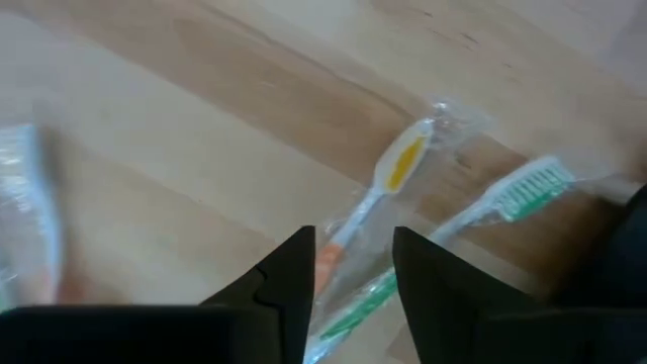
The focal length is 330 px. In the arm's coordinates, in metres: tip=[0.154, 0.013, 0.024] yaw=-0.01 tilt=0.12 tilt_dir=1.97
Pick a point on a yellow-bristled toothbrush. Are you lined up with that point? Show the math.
Yellow-bristled toothbrush: pixel (396, 166)
Where the gripper would land: (351, 203)
Error right in the picture ≈ 0.019 m
Error up in the picture ≈ 0.017 m
Picture right, in the arm's axes = (cos(yaw), sin(yaw)) = (cos(-0.01), sin(-0.01)) = (1.000, -0.010)
Picture up, in the arm's axes = (-sin(yaw), cos(yaw)) = (0.010, 1.000)
Move = error right × picture right + error up × picture up = 0.019 × (1.000, -0.010) + 0.017 × (0.010, 1.000) = (0.019, 0.017) m
Target = tip + move = (0.154, 0.013) + (0.019, 0.017) = (0.173, 0.030) m
Length of the move = √(0.019² + 0.017²) = 0.025 m
Lined up (within 0.02 m)? 0.025 ≥ 0.02, so no
